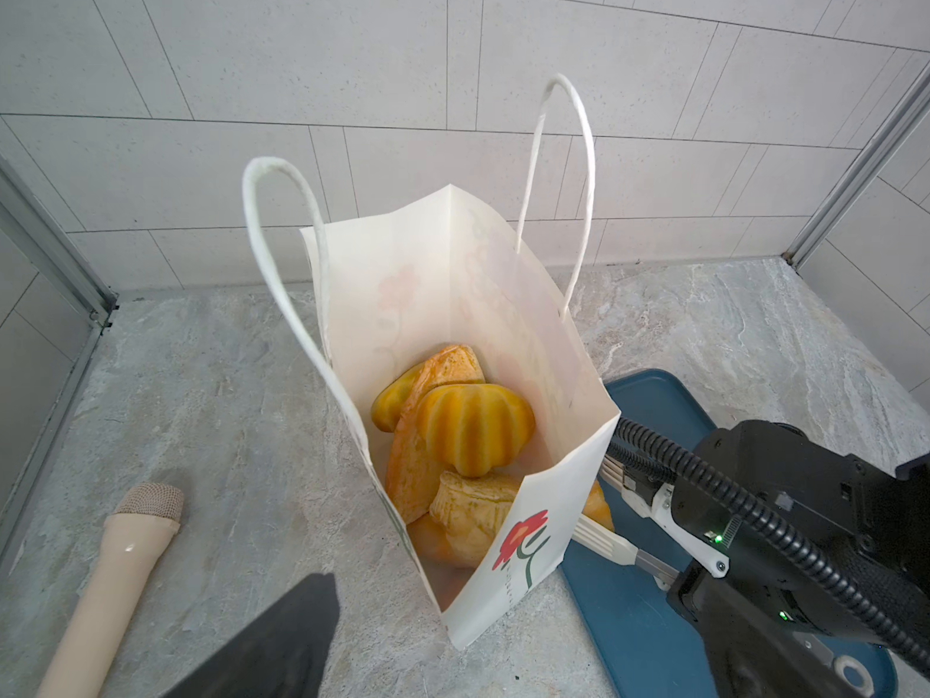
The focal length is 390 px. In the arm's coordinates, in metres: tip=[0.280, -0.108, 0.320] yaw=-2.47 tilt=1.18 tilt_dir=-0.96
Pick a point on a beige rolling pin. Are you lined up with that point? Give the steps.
Beige rolling pin: at (115, 577)
Where the gripper would land if lowered vertically: (460, 693)
Gap right in the image ≈ -0.279 m
Gap up in the image ≈ 0.064 m
Image right, in the arm's axes = (cos(yaw), sin(yaw)) = (cos(-2.47), sin(-2.47)) = (-0.783, -0.622)
Image up, in the arm's axes = (-sin(yaw), cos(yaw)) = (0.622, -0.783)
Move = gap right × image right + gap up × image up = -0.279 × (-0.783, -0.622) + 0.064 × (0.622, -0.783) = (0.258, 0.123) m
Target = tip + move = (0.280, -0.108) + (0.258, 0.123) = (0.538, 0.015) m
Distance to move = √(0.258² + 0.123²) = 0.286 m
Lined up (within 0.02 m)? 0.286 ≥ 0.02, so no
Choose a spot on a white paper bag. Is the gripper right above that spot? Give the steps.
White paper bag: at (440, 284)
Where the gripper would land if lowered vertically: (460, 693)
Gap right in the image ≈ -0.047 m
Gap up in the image ≈ 0.235 m
Image right, in the arm's axes = (cos(yaw), sin(yaw)) = (cos(-2.47), sin(-2.47)) = (-0.783, -0.622)
Image up, in the arm's axes = (-sin(yaw), cos(yaw)) = (0.622, -0.783)
Move = gap right × image right + gap up × image up = -0.047 × (-0.783, -0.622) + 0.235 × (0.622, -0.783) = (0.183, -0.155) m
Target = tip + move = (0.280, -0.108) + (0.183, -0.155) = (0.463, -0.263) m
Distance to move = √(0.183² + (-0.155)²) = 0.240 m
Lined up (within 0.02 m)? 0.240 ≥ 0.02, so no
